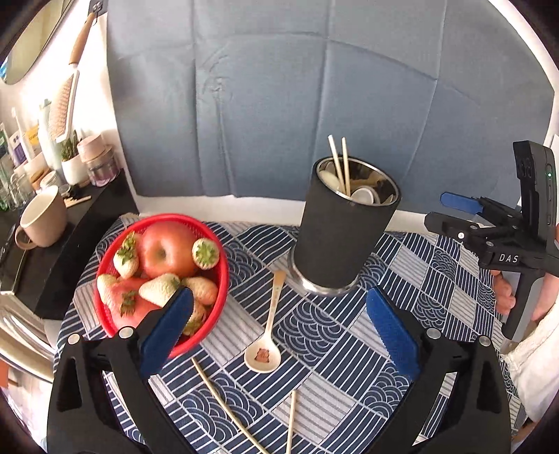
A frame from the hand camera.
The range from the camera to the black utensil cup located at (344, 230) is 21.6 cm.
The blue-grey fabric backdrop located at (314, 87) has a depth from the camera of 27.3 cm.
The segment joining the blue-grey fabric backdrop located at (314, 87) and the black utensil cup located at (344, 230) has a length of 22.2 cm.
